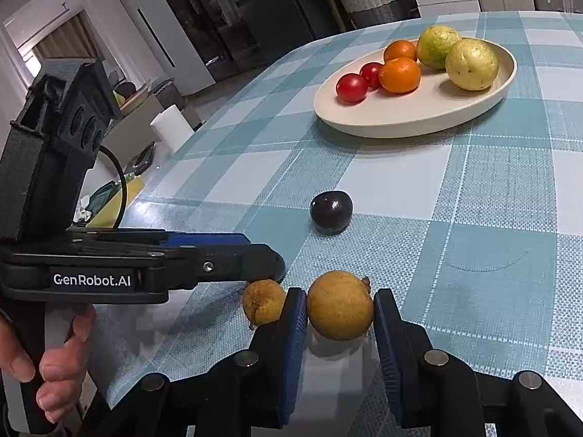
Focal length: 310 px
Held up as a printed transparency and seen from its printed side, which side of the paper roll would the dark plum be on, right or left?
right
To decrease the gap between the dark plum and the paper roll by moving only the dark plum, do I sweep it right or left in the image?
left
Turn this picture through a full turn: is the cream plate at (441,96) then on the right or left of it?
right
